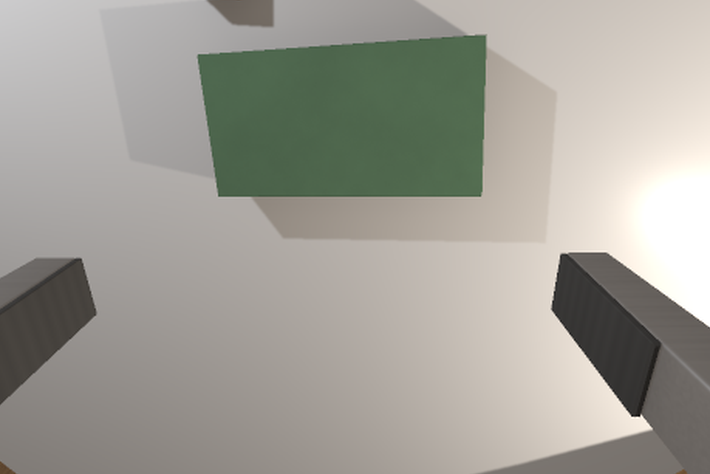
Q1. Q: in the gripper's frame, how should the end effector translate to align with the point at (689, 79)?
A) 28.4 cm right and 3.3 cm up
B) 28.4 cm right and 3.3 cm down
C) 28.4 cm left and 3.3 cm down
D) 28.4 cm left and 3.3 cm up
A1. A

Q2. The point at (283, 132), left or right of the fingertips, and how much?
A) 6.3 cm left
B) 6.3 cm right
A2. A

Q3. In 3D, how far are the fingertips from the box at (348, 118)?
A) 51.9 cm
B) 12.0 cm
C) 25.0 cm
D) 107.8 cm
A3. C

Q4. Robot, how far forward along the gripper's pointing direction is the point at (689, 79) from your fingertips?
A) 25.4 cm
B) 51.8 cm
A4. A

